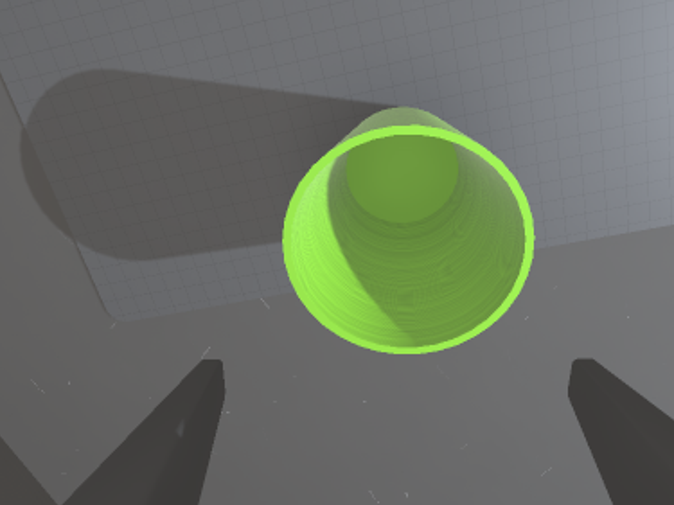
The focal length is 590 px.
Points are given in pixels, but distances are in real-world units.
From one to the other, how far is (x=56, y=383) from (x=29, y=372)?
17 mm

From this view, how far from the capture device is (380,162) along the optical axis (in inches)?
11.48

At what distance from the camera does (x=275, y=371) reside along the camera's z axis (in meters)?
0.357

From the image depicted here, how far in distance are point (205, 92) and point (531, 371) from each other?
0.236 meters

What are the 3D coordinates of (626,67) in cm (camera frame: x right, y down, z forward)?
(13.4, -8.6, 26.7)

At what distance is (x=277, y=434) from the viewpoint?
0.377 metres

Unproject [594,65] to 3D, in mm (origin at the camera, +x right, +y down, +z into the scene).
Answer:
(119, -86, 268)

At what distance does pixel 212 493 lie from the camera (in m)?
0.403

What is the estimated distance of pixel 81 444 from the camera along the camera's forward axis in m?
0.394

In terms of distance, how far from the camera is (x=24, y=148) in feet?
1.018

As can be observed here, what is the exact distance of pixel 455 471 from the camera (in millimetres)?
379

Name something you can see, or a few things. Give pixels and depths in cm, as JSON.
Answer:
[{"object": "cup", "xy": [408, 236], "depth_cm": 29.2}]

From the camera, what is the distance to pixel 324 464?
0.385m
